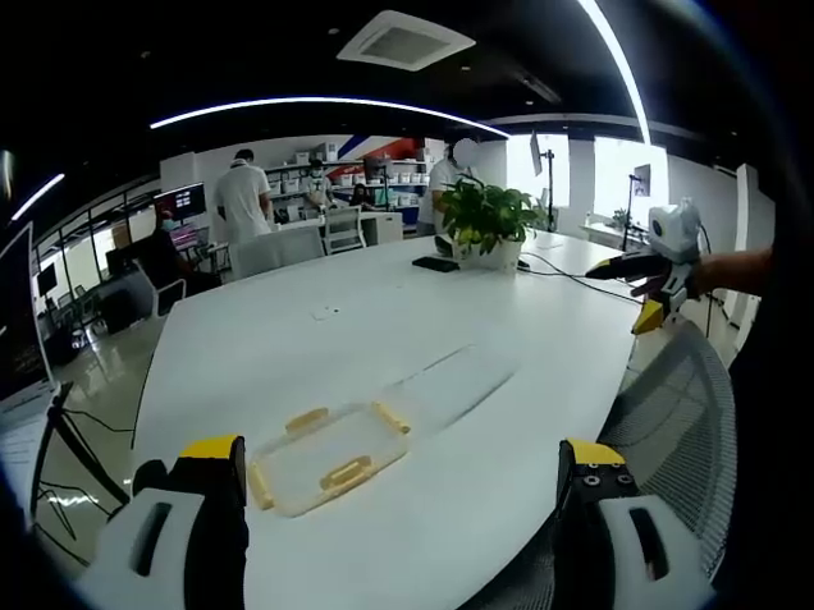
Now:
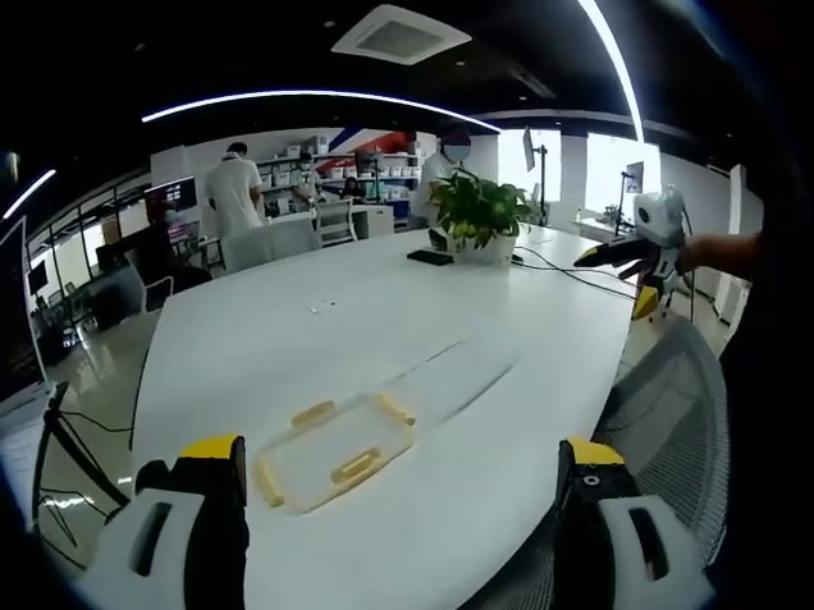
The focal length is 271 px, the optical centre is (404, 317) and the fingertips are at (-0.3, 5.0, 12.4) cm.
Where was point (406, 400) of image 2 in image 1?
[401, 409]
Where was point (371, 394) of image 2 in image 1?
[367, 402]
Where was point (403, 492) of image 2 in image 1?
[394, 500]
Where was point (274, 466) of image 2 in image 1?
[266, 471]
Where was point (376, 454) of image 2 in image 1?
[367, 462]
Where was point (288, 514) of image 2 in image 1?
[281, 517]
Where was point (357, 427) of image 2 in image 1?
[351, 434]
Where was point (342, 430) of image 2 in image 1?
[336, 436]
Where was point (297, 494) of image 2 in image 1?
[286, 498]
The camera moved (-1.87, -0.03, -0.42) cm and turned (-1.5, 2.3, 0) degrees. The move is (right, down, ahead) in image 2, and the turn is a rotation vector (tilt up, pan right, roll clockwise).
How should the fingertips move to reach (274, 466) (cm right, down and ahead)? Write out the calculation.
Match in image 1: (266, 471)
Lens distortion: too large to triangulate
Estimated depth ~ 25.6 cm
Right of the camera ~ -15.3 cm
Down from the camera ~ 17.6 cm
Offset = (right, down, depth) - fingertips = (-15.3, 17.6, 25.6) - (-0.3, 5.0, 12.4) = (-15.0, 12.6, 13.2) cm
Would the fingertips close on that exact spot? no
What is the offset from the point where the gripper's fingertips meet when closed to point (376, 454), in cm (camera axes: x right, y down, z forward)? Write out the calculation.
Match in image 1: (367, 462)
Lens distortion: large, but it has little effect on this depth
Without the rotation = (367, 462) rotated by (1.5, -2.3, 0) degrees = (356, 454)
Parallax in x = 356 - 376 = -20 px
Pixels from centre = 356 - 404 = -48 px
Depth = (focal length * move right - pixels from centre * move ahead) / parallax = (271 * (-1.87) - (-48) * (-0.42)) / (-20) = (-506.77 - 20.16) / (-20) = -526.93 / (-20) = 26.3 cm
Right of the camera ~ -3.0 cm
Down from the camera ~ 14.7 cm
Offset = (right, down, depth) - fingertips = (-3.0, 14.7, 26.3) - (-0.3, 5.0, 12.4) = (-2.7, 9.7, 13.9) cm
Would the fingertips close on that exact spot? no
